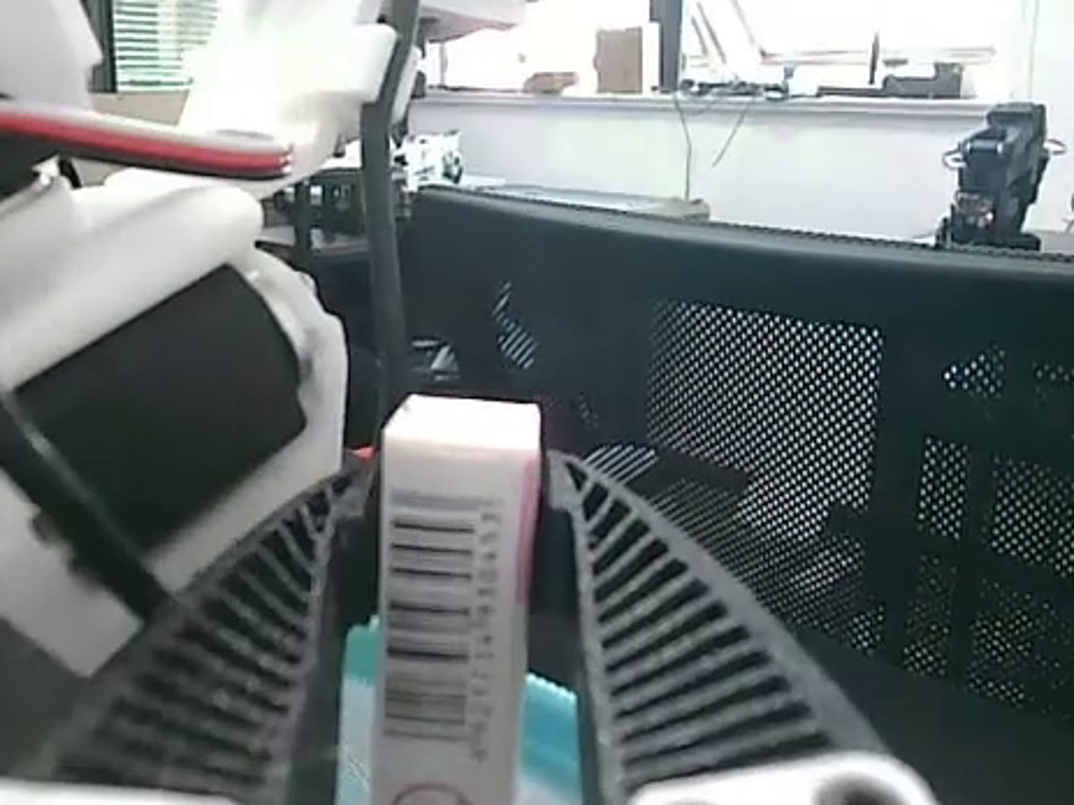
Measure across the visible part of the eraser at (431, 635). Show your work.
Physical size ≈ 1.7 cm
Edges: (380, 633), (524, 640)
Size in pixels = √((524 − 380)² + (640 − 633)²) = 144 px
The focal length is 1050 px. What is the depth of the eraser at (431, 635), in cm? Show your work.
Distance from the camera = focal length × physical size ÷ size in pixels = 1050 × 1.7 ÷ 144 = 12.4 cm
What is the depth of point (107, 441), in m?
0.118
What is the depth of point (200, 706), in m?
0.085
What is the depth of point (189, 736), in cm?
8.2
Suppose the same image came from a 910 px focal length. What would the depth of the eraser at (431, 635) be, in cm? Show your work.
Distance from the camera = focal length × physical size ÷ size in pixels = 910 × 1.7 ÷ 144 = 10.7 cm
